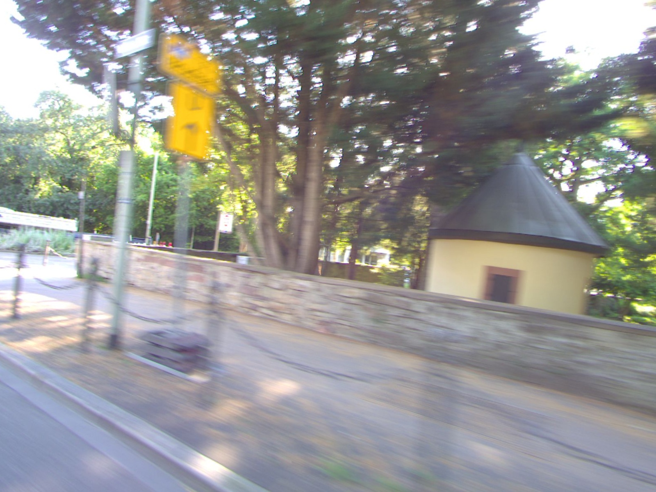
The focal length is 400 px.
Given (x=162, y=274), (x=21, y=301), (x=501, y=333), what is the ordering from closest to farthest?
(x=501, y=333) < (x=21, y=301) < (x=162, y=274)

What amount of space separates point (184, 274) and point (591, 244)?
899 cm

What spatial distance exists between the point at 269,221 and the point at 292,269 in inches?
45.6

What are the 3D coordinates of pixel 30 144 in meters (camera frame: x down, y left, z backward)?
(-7.31, 22.40, -30.71)

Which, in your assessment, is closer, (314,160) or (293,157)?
(314,160)

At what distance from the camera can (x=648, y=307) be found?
131 ft

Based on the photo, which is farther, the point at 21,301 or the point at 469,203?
the point at 469,203

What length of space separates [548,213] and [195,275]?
801 cm

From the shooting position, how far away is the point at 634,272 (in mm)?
16178

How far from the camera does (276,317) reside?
24.1 ft

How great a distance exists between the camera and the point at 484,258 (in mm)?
9425

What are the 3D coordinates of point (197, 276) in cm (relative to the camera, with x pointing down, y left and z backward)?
(64, 281, -870)

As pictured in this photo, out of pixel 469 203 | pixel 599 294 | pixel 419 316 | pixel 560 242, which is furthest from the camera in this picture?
pixel 599 294

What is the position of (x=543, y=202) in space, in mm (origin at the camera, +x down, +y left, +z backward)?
(-980, -5041, -9485)

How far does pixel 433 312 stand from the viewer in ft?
18.9

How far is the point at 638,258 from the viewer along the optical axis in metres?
14.2

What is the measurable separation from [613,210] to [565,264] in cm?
3145

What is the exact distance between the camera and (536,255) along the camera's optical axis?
902cm

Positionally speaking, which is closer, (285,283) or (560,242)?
(285,283)

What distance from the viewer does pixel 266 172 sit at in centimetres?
891

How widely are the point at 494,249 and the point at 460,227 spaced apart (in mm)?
904

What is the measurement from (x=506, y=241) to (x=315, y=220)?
4.41m

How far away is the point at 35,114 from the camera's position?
104ft
